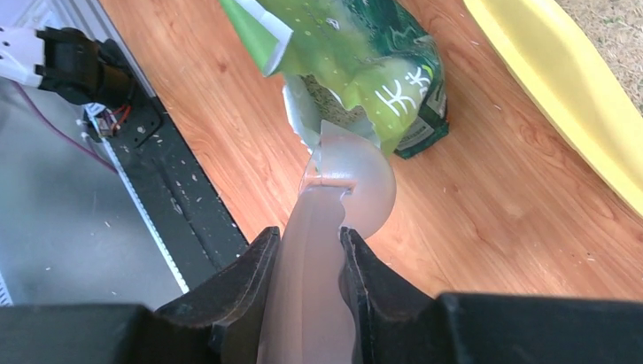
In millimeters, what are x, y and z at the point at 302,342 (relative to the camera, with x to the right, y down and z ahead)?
(-5, 43, 100)

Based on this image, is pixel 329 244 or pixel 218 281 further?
pixel 329 244

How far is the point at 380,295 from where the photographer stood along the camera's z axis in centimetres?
8.2

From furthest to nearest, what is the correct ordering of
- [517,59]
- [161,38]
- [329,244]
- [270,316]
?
1. [161,38]
2. [517,59]
3. [329,244]
4. [270,316]

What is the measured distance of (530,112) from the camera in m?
0.432

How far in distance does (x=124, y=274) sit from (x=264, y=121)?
1.095 feet

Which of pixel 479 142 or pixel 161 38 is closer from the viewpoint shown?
pixel 479 142

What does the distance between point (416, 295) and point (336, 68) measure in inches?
9.26

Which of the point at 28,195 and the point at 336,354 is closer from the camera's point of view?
the point at 336,354

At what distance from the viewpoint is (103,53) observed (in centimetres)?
63.4

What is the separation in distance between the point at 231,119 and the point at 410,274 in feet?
1.080

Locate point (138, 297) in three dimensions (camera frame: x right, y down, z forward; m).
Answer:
(-0.286, 0.180, 0.578)

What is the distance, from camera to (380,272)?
98 mm

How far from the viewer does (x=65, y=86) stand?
1.634 feet

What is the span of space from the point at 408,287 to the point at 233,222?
477 mm

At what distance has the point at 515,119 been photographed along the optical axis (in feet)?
1.431

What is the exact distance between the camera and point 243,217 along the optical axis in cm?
53.7

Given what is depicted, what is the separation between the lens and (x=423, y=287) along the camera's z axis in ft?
1.482

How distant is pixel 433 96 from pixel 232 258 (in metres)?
0.344

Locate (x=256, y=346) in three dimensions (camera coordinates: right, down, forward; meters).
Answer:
(-0.015, 0.039, 0.088)

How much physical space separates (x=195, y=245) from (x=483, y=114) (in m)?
0.424

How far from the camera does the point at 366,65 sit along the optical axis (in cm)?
31.8

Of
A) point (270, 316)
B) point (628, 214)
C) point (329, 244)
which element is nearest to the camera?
point (270, 316)
